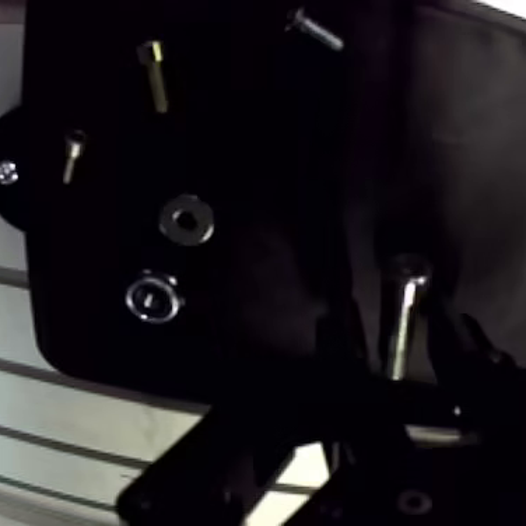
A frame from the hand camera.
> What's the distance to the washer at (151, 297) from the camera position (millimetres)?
175 millimetres
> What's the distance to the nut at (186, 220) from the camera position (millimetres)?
165 millimetres
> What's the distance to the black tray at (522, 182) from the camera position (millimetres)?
158 millimetres
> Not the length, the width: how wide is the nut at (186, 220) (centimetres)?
1.7 centimetres
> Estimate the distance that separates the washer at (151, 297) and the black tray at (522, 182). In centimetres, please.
12.6 centimetres
